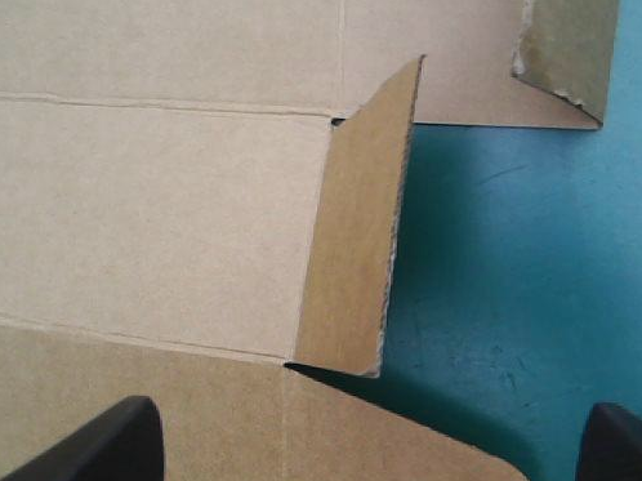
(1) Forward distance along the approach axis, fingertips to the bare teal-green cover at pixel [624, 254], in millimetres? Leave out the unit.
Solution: 117
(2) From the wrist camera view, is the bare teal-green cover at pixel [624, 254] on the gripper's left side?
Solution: No.
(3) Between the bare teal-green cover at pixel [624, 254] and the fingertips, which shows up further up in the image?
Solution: The bare teal-green cover at pixel [624, 254].
